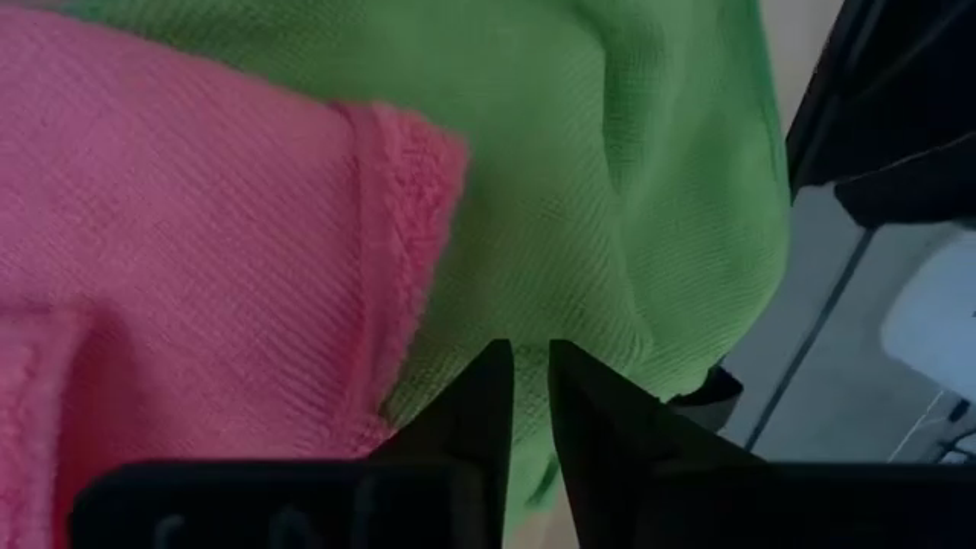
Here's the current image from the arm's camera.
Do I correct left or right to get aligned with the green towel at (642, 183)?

right

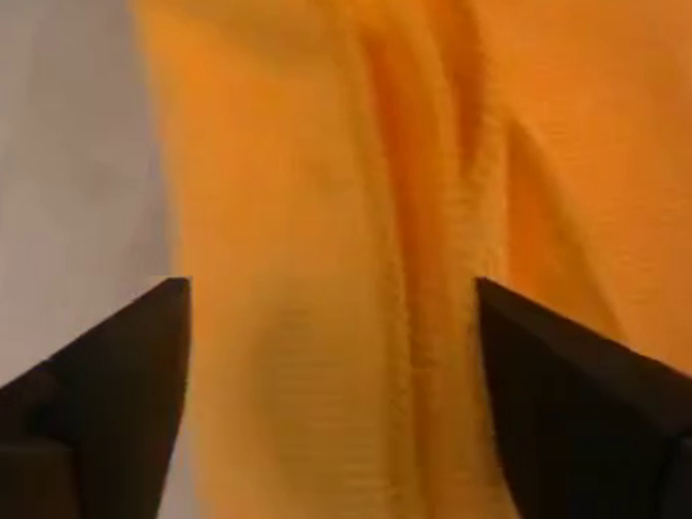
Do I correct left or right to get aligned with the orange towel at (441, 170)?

right

